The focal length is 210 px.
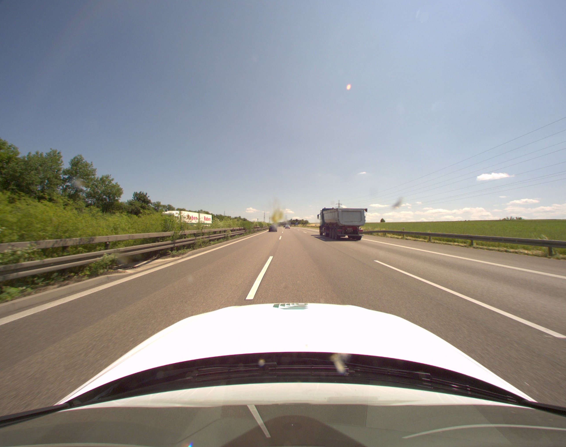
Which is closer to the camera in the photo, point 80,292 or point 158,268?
point 80,292

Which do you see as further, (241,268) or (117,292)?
(241,268)

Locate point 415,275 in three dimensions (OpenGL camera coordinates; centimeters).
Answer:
(389, -151, -616)

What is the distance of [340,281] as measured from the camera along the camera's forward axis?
18.3ft

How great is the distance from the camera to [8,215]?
15.5 feet

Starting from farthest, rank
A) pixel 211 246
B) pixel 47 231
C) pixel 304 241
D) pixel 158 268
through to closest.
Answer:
pixel 304 241, pixel 211 246, pixel 158 268, pixel 47 231

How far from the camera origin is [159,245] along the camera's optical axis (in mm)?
9688

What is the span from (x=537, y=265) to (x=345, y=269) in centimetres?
670

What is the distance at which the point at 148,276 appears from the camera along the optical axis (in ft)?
21.6

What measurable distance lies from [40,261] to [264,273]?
5.25 meters

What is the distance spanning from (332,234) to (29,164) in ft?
120

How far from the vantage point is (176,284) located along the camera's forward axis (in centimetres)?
553

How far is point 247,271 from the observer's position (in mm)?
6990

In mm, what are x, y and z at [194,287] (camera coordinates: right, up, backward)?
(-2166, -1545, -5300)

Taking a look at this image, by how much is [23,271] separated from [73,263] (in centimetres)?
109

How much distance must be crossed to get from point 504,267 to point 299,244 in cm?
1075

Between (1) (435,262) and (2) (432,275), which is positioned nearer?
(2) (432,275)

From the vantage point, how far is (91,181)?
35081mm

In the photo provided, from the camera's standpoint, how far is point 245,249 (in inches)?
522

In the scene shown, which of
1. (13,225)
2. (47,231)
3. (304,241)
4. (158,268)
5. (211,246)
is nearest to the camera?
(13,225)

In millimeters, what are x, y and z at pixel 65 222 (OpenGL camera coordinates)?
(-5753, 37, -5803)

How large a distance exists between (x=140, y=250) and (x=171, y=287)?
411 centimetres

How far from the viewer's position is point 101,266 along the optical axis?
674 cm
